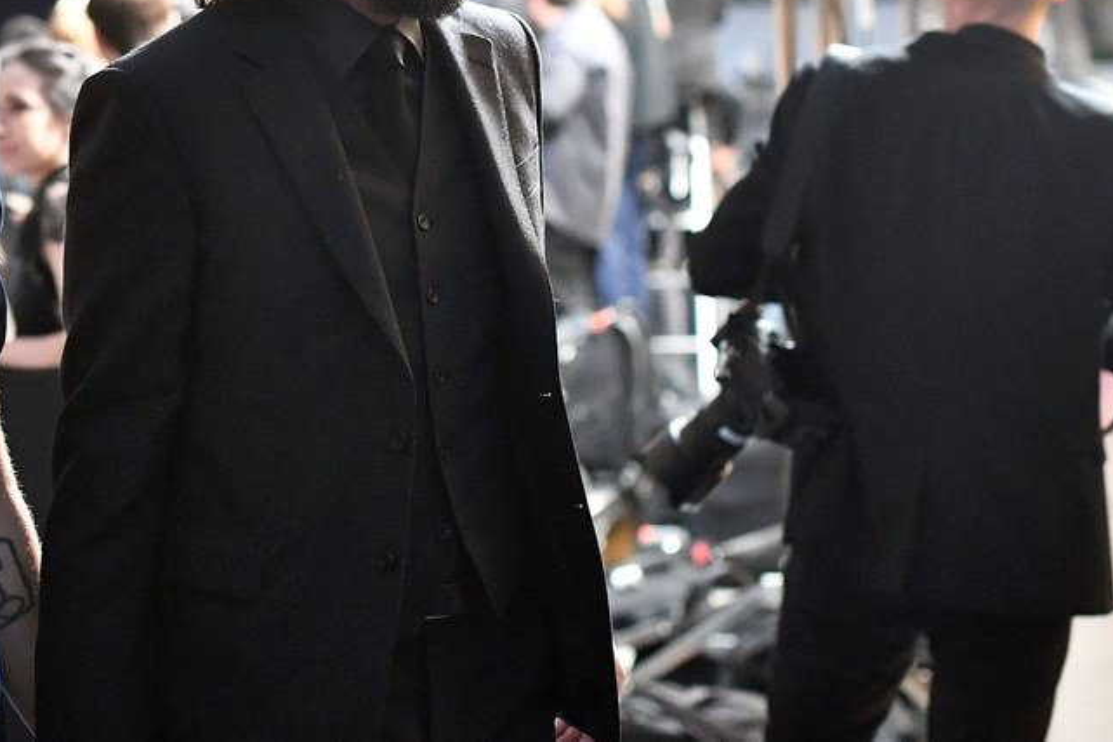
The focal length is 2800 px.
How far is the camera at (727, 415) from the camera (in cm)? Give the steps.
Opposite edges: (776, 330), (666, 509)
Physical size ≈ 39.3 cm
Size in the image = √((776 - 666)² + (509 - 330)²) = 210 px
Depth = focal length · physical size / size in the image = 2800 · 39.3 / 210 = 524.0 cm
